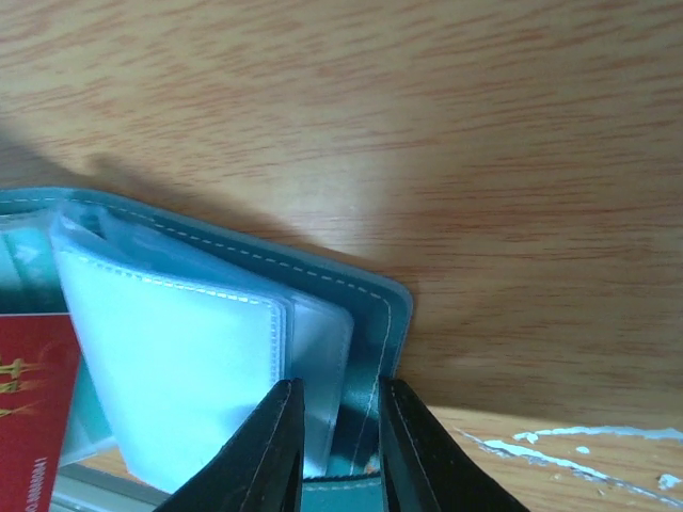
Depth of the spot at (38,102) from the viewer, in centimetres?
Around 9.0 centimetres
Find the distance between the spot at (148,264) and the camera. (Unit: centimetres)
Around 8.5 centimetres
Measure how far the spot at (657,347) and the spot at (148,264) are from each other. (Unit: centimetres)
Around 9.5 centimetres
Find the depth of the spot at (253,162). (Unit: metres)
Around 0.079 metres
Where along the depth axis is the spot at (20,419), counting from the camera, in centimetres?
Around 11.1 centimetres
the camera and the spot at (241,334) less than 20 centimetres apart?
Yep
